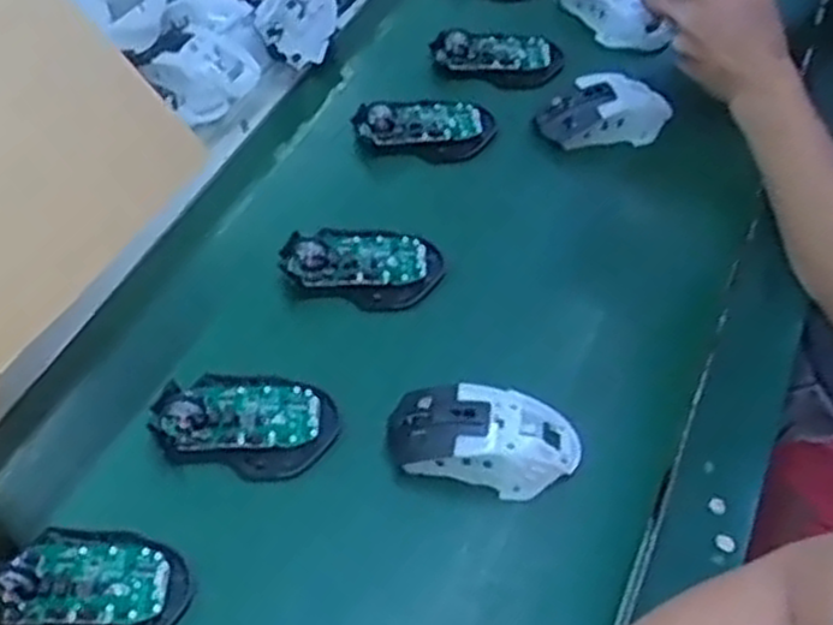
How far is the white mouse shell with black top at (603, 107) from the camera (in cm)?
76.6
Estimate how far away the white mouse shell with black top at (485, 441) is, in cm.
57.8
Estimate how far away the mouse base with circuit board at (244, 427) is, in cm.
60.1
